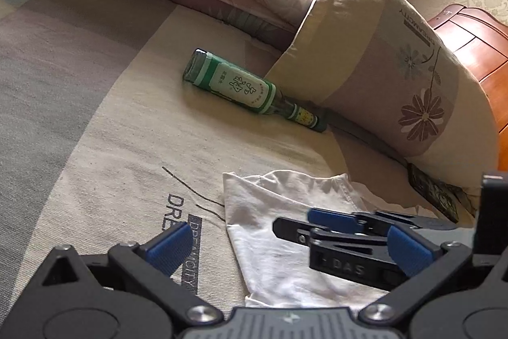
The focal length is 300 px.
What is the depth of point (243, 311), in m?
0.06
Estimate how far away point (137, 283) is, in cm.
7.1
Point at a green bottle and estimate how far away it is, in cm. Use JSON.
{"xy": [208, 72], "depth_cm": 38.3}
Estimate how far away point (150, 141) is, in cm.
28.1
